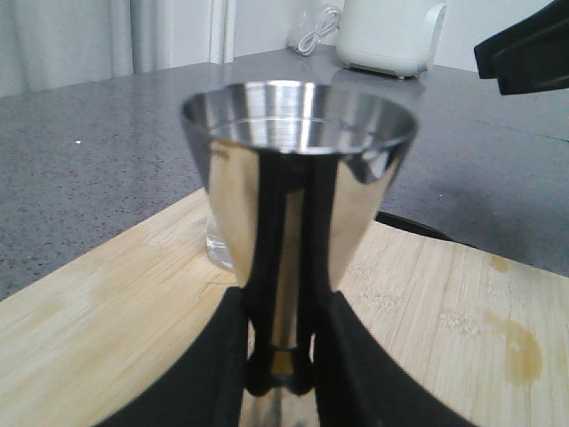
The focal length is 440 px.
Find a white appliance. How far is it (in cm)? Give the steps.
Location: (388, 36)
Edges: (338, 38), (438, 38)
Apparent size = 438 - 338 = 100 px
Physical size ≈ 20.5 cm
Depth = focal length · physical size / apparent size = 440 · 20.5 / 100 = 90.2 cm
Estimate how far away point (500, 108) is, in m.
0.799
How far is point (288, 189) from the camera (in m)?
0.070
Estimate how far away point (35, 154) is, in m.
0.379
